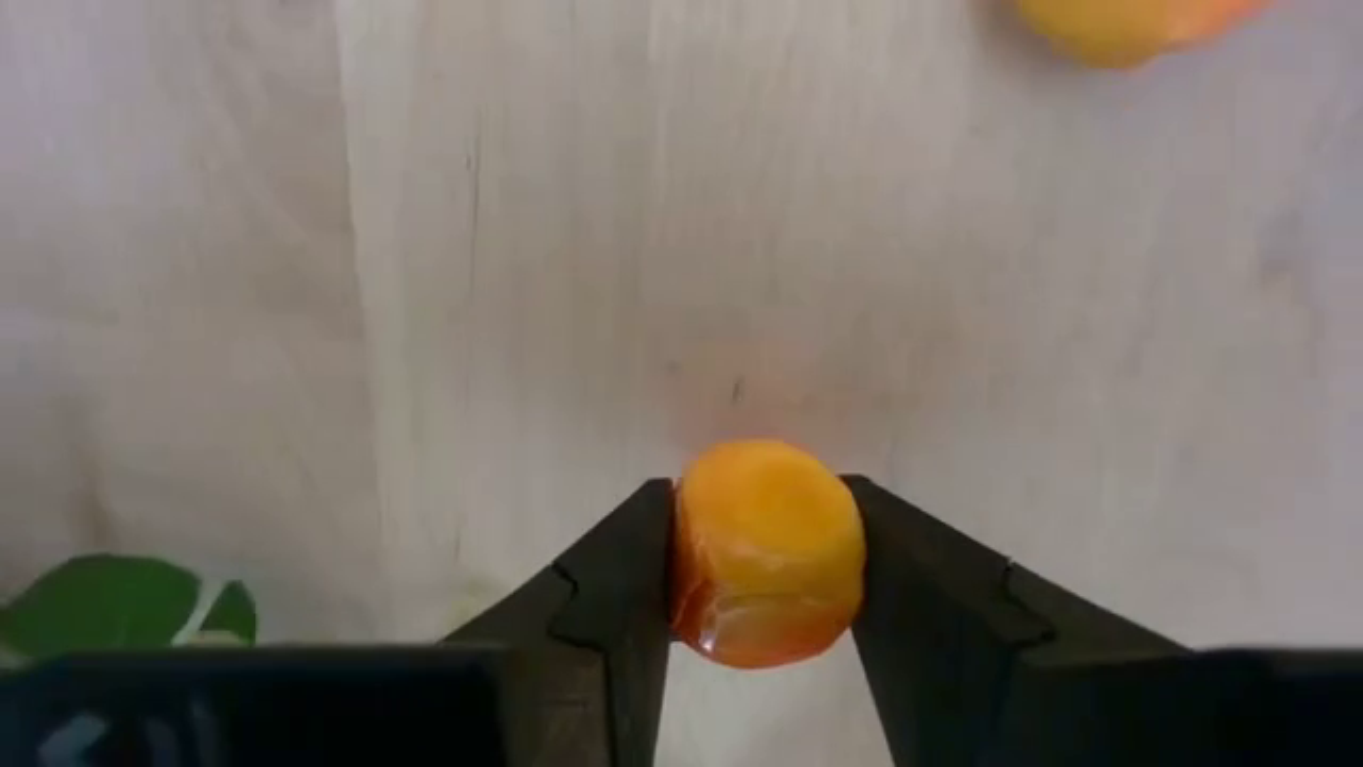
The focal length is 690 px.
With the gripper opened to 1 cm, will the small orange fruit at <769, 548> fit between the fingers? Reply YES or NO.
NO
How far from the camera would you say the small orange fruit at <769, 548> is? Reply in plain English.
The small orange fruit at <769, 548> is at a depth of 8.4 cm.
